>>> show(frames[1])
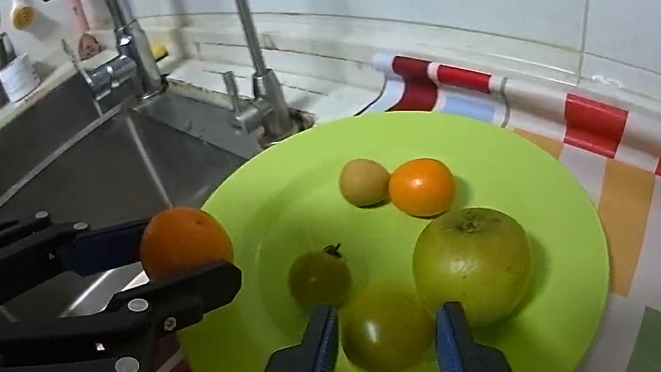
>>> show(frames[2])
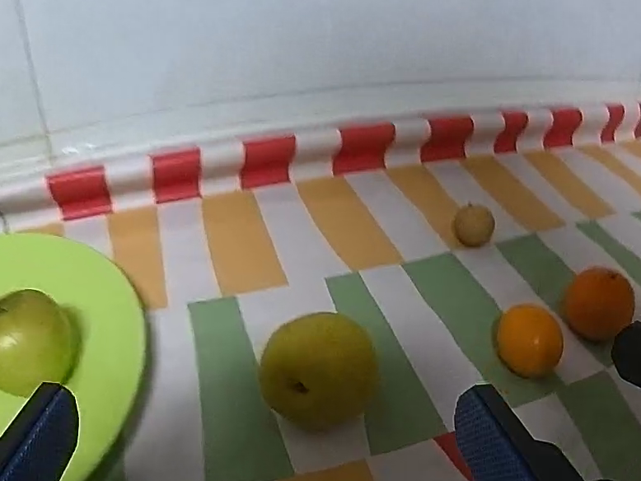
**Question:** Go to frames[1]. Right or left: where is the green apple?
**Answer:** right

